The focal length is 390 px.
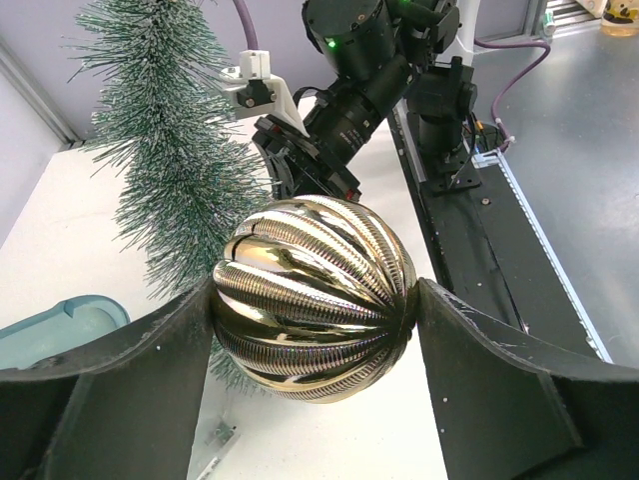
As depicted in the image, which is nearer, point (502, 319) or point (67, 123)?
point (502, 319)

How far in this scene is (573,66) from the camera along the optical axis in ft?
2.238

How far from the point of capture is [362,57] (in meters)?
0.299

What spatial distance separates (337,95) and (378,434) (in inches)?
12.78

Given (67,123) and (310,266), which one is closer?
(310,266)

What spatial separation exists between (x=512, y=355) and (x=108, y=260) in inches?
25.58

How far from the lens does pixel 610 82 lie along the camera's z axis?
0.641m

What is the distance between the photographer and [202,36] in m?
0.220

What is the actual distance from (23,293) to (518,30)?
1.017m

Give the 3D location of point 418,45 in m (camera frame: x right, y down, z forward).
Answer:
(0.084, -0.173, 0.339)

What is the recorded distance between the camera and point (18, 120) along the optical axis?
77.8cm

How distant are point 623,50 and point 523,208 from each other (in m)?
0.428

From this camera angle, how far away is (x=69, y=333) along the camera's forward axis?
0.475 m

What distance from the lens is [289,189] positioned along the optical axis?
1.134 feet

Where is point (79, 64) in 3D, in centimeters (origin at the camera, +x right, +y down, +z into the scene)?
(-49.7, -36.4, 78.8)

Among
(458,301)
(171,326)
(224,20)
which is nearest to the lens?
(171,326)

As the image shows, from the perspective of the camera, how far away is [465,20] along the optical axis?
0.461 metres
